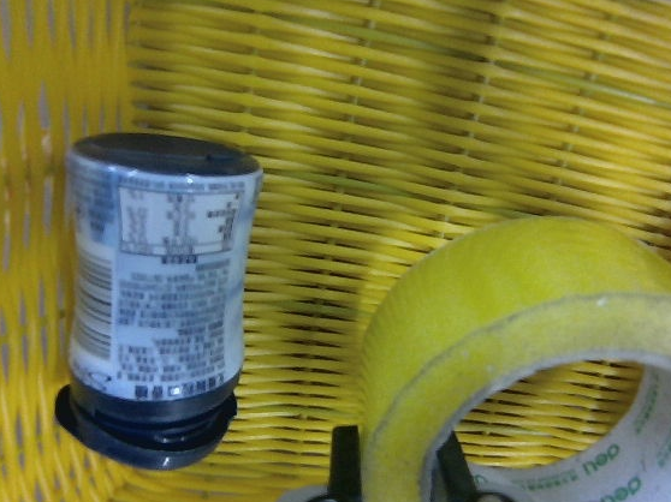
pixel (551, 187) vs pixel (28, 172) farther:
pixel (551, 187)
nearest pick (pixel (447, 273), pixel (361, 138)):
pixel (447, 273)
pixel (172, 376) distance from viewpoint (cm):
15.3
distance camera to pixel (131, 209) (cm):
13.4
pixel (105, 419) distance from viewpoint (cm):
15.5
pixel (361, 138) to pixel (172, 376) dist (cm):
9.1
